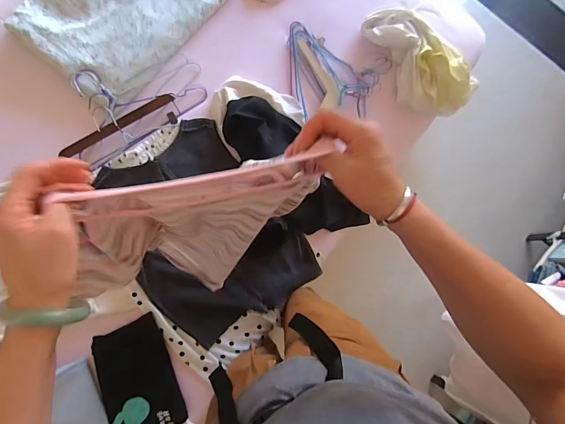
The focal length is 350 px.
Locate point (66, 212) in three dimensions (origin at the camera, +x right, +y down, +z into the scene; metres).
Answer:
(-0.180, 0.001, 0.275)

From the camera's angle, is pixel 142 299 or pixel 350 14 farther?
pixel 350 14

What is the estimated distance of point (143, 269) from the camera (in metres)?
0.792

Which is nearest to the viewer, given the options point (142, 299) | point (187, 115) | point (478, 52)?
point (142, 299)

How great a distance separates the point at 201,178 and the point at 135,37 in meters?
0.705

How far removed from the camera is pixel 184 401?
79.3cm

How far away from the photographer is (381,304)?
59.31 inches

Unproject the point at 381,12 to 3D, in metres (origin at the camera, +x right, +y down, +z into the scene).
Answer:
(0.259, -0.529, 0.957)

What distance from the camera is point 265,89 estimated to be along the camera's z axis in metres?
0.898

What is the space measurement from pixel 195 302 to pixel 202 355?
123 millimetres

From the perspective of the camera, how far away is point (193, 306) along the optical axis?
0.818m

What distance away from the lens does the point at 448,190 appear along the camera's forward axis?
1.646 m

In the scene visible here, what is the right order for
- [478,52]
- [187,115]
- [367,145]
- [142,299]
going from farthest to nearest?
[478,52], [187,115], [142,299], [367,145]

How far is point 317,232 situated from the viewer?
89.8 centimetres

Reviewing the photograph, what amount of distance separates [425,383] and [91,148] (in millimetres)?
1424

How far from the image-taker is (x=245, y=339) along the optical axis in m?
0.844

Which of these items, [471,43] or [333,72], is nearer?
[333,72]

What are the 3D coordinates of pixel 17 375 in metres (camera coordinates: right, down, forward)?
(-0.198, 0.122, 0.244)

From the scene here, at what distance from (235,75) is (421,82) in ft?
1.565

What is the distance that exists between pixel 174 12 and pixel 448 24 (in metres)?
0.767

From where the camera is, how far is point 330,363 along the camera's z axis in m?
0.441

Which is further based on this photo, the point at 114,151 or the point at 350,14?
the point at 350,14

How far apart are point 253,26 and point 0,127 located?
71.4cm
